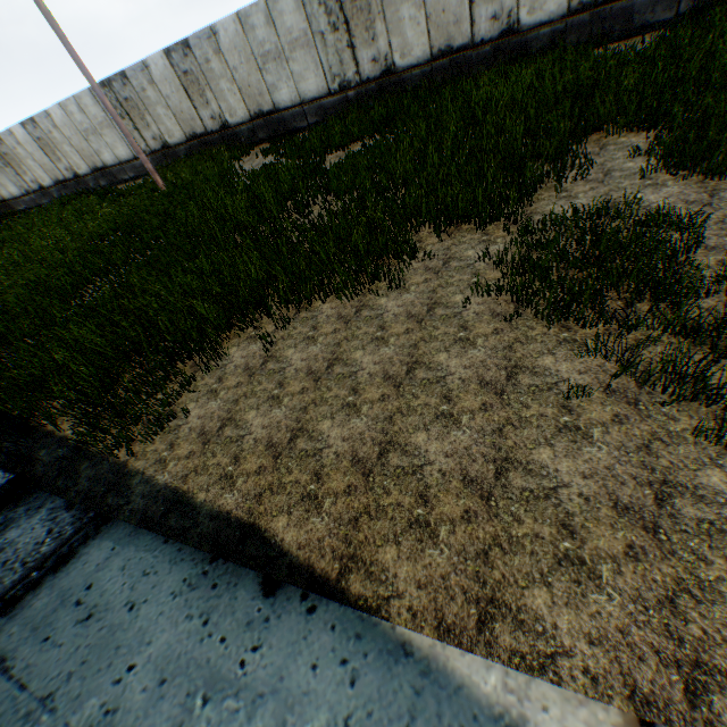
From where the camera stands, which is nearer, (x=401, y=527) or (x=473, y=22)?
(x=401, y=527)

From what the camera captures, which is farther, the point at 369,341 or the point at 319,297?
the point at 319,297

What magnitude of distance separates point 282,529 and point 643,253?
4697 millimetres

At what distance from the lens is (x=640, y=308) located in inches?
139

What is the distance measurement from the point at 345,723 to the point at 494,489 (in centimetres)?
169

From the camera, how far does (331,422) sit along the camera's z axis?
3723 mm

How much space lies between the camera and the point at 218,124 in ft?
49.5

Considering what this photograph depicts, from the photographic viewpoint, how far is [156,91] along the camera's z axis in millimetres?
14906

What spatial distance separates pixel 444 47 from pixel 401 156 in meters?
6.45

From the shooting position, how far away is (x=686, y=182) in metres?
4.67

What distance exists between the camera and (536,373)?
3.38 metres

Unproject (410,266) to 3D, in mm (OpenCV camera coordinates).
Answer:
(685, -1412, 5285)

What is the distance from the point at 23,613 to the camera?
2.95 metres

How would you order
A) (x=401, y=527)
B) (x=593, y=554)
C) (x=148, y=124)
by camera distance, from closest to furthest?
(x=593, y=554)
(x=401, y=527)
(x=148, y=124)

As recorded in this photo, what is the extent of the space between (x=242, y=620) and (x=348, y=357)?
267cm

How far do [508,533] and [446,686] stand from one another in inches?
38.1

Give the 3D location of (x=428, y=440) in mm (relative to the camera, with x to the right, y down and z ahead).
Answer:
(582, 683, 3236)

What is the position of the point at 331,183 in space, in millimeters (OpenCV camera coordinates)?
(-761, -4230, 8539)

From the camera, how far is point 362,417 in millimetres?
3637

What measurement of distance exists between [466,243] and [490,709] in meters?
4.94

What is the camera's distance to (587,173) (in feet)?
17.7

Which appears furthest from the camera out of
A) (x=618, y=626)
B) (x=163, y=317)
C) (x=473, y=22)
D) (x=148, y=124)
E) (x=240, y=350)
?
(x=148, y=124)
